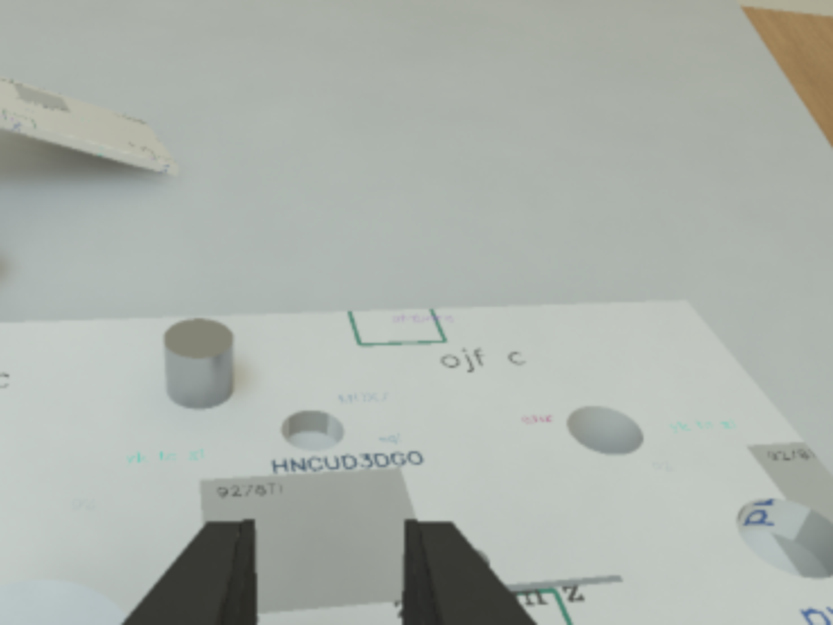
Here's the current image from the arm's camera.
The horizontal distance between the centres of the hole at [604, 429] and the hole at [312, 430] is 0.066 m.
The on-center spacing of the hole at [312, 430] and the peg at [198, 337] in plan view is 0.029 m.
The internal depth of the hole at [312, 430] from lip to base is 0.006 m.
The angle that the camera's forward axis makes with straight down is 58°.
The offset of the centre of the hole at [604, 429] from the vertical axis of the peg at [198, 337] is 0.092 m.
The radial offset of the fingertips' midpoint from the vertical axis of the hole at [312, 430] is 0.067 m.
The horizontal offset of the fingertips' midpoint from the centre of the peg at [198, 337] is 0.085 m.
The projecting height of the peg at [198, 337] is 0.014 m.
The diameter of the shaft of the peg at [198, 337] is 0.015 m.
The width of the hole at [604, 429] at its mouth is 0.017 m.
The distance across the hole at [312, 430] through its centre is 0.014 m.
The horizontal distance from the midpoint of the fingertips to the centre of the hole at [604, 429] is 0.097 m.
